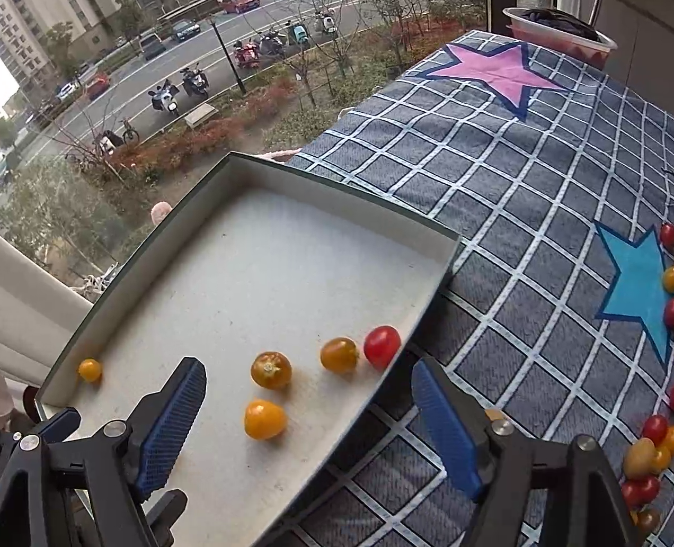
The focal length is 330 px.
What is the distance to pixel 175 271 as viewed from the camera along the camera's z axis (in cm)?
24.6

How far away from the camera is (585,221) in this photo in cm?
20.7

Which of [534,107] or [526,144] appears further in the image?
[534,107]

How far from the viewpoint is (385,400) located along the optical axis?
177 mm

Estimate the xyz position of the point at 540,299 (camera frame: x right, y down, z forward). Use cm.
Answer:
(13.6, 1.7, 18.7)

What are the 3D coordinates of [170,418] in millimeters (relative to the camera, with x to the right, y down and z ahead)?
(-46, 41, 76)

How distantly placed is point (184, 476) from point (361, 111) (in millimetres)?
363

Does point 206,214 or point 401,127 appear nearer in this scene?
point 206,214

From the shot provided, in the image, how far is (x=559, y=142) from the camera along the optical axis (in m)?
0.248

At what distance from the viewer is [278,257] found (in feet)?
0.772

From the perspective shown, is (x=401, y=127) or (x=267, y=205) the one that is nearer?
(x=267, y=205)

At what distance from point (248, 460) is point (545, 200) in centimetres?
28.6

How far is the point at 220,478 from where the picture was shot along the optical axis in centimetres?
15.9

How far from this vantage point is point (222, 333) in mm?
210

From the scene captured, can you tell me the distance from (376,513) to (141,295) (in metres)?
0.240

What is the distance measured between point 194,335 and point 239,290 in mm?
46

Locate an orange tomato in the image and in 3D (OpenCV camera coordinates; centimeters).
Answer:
(265,419), at (-3.7, 7.8, 15.9)

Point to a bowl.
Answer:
[554, 35]

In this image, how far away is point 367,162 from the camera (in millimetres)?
276
